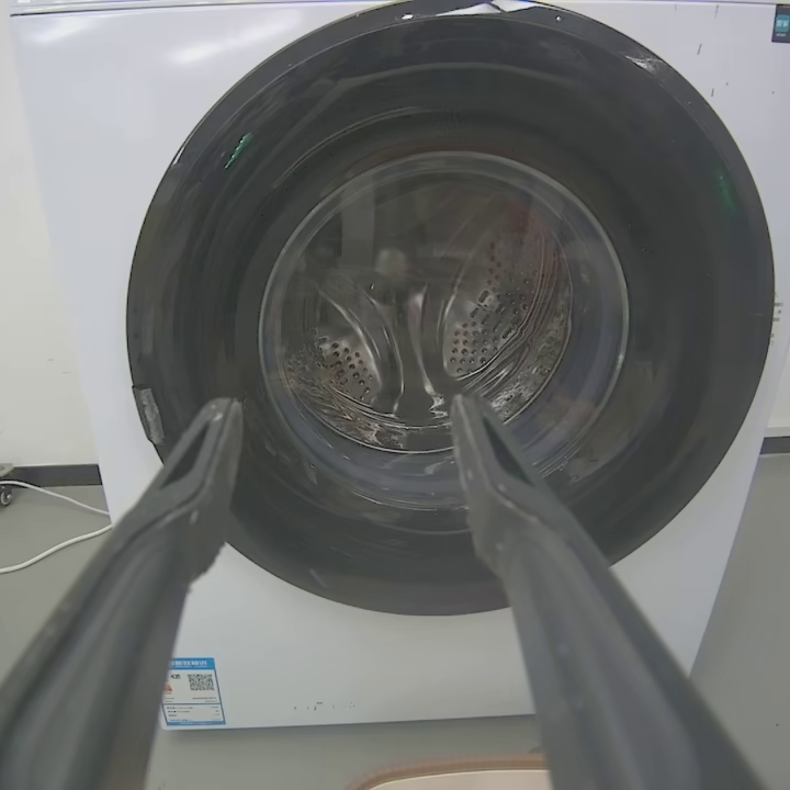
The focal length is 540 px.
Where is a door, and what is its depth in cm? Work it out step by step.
Position in the image: (711, 329)
Edges: (127, 307), (771, 307)
Apparent span = 771 - 127 = 644 px
Actual span: about 47.8 cm
Depth = focal length * actual span / apparent span = 540 * 47.8 / 644 = 40.1 cm
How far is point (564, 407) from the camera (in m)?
0.505
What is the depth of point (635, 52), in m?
0.332
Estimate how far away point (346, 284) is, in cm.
46.4
